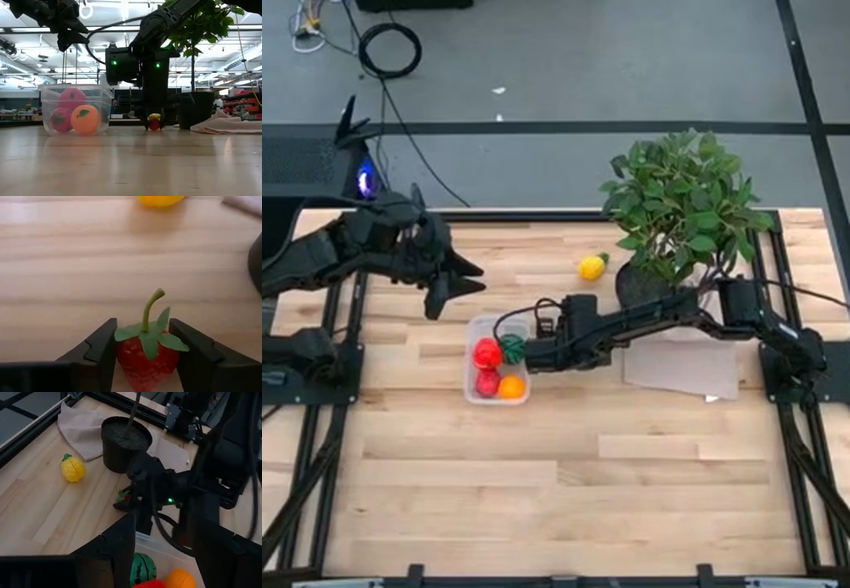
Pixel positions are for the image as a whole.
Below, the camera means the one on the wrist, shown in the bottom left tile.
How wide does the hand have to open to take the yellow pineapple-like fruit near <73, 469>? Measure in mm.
53 millimetres

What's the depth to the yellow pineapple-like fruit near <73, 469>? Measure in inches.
14.4 inches

